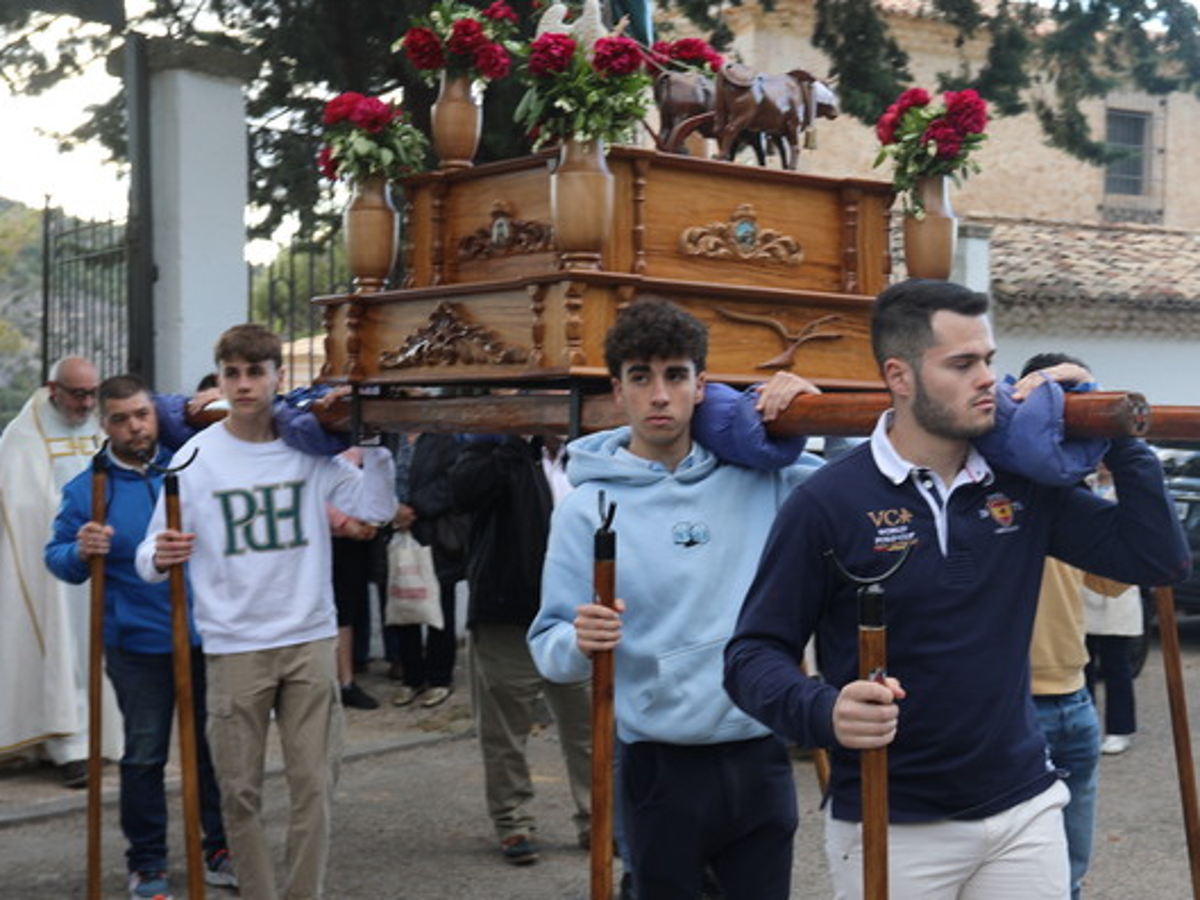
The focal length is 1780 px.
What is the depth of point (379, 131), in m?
5.613
